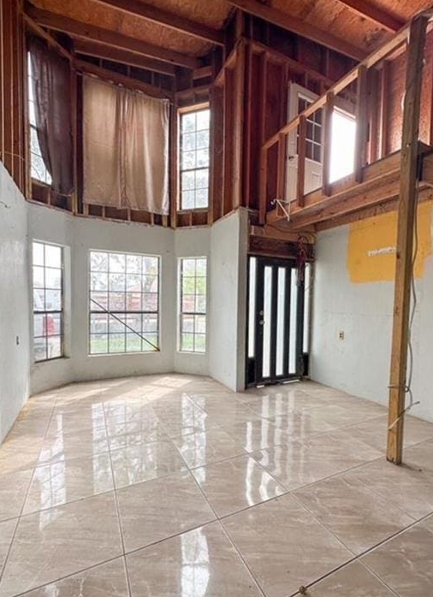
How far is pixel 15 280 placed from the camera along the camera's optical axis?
11.6 ft

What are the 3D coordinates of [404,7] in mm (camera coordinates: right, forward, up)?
(2590, 4287, 4024)

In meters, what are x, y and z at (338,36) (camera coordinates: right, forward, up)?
(1.94, 4.95, 4.19)

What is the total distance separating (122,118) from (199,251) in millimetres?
2552

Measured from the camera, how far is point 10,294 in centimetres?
331

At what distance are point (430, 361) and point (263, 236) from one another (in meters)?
2.73

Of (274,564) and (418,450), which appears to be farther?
(418,450)

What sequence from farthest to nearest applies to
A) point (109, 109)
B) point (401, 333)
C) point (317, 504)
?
point (109, 109)
point (401, 333)
point (317, 504)

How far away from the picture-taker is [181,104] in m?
5.58

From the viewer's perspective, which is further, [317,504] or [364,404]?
[364,404]

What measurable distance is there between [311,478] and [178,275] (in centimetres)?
405

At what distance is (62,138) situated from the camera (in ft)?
15.4

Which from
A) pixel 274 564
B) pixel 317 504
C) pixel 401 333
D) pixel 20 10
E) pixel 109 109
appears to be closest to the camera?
pixel 274 564

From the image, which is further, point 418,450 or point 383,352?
point 383,352

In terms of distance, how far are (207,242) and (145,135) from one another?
7.06 feet

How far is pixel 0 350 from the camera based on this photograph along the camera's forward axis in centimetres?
289

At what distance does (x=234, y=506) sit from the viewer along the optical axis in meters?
2.09

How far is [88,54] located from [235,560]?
6.67m

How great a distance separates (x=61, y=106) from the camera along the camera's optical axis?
15.3ft

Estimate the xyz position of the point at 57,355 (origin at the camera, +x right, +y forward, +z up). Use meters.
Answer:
(-2.54, 4.93, -0.91)

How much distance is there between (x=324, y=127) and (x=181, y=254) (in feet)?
9.99

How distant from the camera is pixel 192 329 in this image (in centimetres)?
572

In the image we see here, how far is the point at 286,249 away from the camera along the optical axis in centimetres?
512
